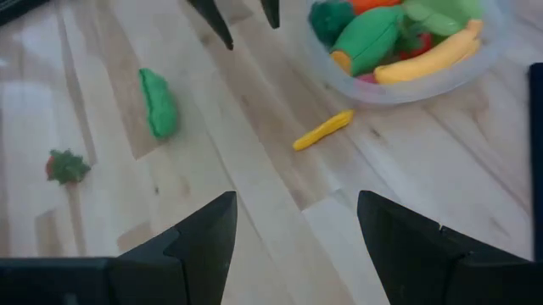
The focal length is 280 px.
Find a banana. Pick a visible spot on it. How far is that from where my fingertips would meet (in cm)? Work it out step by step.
Where the fingertips would meet: pixel (299, 201), depth ≈ 10.9 cm
Banana: pixel (428, 58), depth ≈ 24.7 cm
Forward = object depth - fingertip depth = 24.7 - 10.9 = 13.8 cm
Right of the fingertips ≈ 13.1 cm
Down from the fingertips ≈ -10.6 cm
Total distance = √(forward² + right² + down²) = √(13.8² + 13.1² + (-10.6)²) = 21.8 cm
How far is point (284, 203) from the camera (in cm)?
26.1
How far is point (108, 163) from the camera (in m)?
0.320
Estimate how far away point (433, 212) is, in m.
0.234
